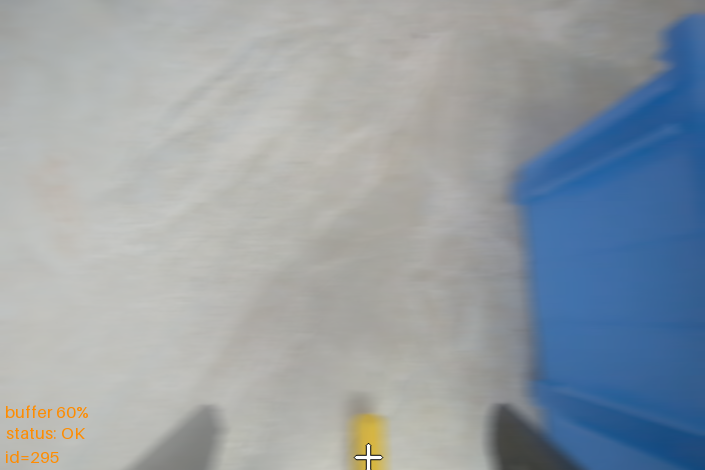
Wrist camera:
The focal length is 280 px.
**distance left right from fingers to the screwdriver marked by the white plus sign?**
right: 0.8 cm

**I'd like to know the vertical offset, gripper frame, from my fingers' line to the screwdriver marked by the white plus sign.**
down: 7.9 cm

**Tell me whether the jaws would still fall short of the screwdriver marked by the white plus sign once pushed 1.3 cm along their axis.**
yep

